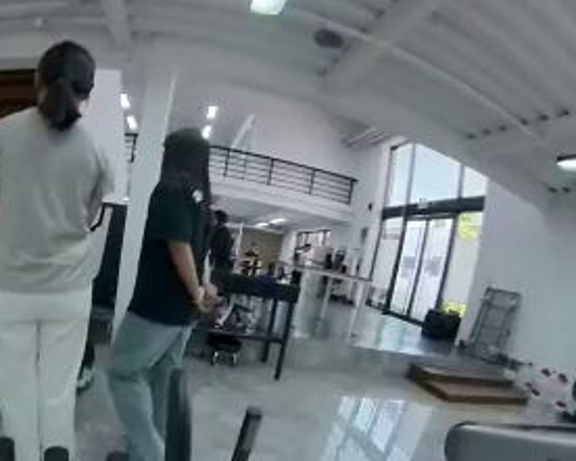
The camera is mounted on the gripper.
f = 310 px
Need depth of the surface at (51, 432) from the camera.
0.71 metres
how far away is the surface at (435, 249) from the camera in this shot
5.54 metres
Depth reading at the surface at (397, 99)?
3.38 metres
How far away does the surface at (243, 403) sit from the point where this was shot?
1.96 metres
